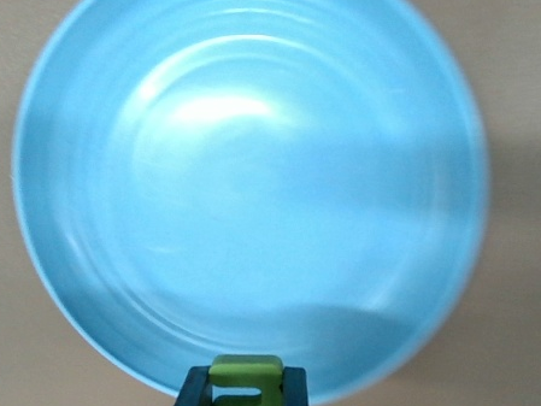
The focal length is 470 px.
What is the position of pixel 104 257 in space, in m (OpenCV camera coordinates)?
(-0.081, 0.027, 0.226)

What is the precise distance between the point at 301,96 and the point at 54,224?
0.13m

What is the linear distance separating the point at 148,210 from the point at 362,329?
114mm

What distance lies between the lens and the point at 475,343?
0.722 feet

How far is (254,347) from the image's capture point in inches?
8.76

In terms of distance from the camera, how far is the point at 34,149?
0.21 m

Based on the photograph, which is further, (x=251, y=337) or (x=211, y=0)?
(x=251, y=337)

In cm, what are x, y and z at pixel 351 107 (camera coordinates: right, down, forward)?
(3.4, -4.0, 20.2)

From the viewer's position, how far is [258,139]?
0.21 m

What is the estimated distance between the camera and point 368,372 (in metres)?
0.20

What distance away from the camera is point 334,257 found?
0.21 metres

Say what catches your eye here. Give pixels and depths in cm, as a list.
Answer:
- small green letter [271, 390]: 14.6 cm

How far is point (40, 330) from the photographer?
0.25 m

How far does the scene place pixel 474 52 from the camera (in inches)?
7.82

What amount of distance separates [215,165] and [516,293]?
0.15 m

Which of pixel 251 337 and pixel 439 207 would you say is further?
pixel 251 337

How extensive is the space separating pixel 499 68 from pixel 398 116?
0.05 m

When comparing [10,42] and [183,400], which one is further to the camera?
[10,42]
